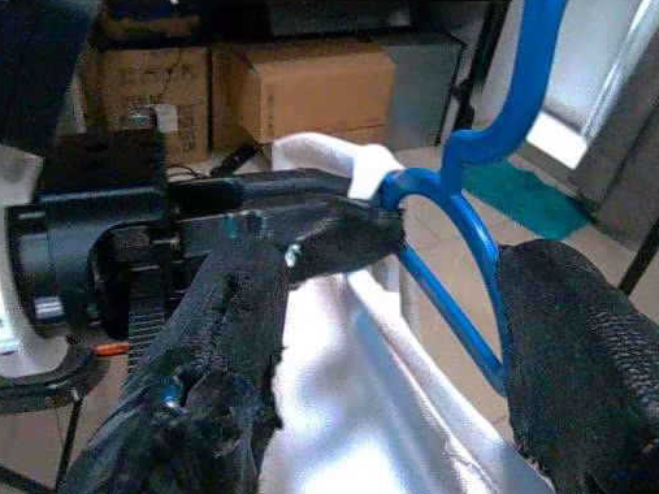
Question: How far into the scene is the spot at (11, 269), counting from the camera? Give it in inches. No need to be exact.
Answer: 5 inches

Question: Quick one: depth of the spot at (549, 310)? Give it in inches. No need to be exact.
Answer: 3 inches

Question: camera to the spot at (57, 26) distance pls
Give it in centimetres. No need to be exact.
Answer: 11 centimetres

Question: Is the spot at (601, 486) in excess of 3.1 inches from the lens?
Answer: no

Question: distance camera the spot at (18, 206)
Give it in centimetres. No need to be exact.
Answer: 13 centimetres

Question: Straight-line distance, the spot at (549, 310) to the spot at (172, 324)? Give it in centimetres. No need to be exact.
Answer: 5 centimetres

